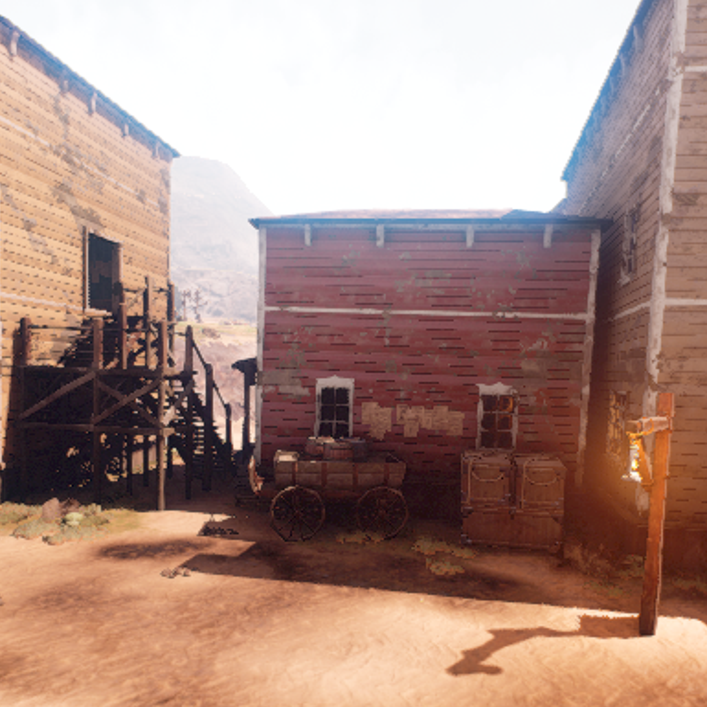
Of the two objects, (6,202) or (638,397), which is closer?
(638,397)

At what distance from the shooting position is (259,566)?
402 inches

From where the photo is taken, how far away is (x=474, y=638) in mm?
7428

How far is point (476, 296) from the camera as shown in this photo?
14067mm

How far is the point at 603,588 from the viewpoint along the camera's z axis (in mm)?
9368

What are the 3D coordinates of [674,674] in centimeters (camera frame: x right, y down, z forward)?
(391, 391, 654)

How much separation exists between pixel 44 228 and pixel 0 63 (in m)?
3.63

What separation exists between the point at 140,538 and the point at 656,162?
1237cm

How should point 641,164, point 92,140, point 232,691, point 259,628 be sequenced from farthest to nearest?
point 92,140 → point 641,164 → point 259,628 → point 232,691

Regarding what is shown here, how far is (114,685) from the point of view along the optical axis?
20.1ft

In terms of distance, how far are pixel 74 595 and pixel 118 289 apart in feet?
39.8

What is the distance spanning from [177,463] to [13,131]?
1108 centimetres

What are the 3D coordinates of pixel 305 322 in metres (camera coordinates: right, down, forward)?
(-1.15, -0.69, 14.87)

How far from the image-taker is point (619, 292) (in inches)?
521

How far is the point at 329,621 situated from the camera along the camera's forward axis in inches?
311

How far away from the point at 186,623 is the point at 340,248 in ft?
31.3

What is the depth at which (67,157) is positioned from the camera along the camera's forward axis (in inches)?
666

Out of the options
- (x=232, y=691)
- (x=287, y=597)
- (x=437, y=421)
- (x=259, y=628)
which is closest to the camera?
(x=232, y=691)

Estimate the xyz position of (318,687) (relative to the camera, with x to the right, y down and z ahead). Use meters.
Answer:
(-0.38, 3.72, 6.14)

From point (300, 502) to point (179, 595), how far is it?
3.99 meters

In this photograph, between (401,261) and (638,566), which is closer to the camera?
(638,566)

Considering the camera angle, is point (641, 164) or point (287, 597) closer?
point (287, 597)

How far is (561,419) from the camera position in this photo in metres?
13.6
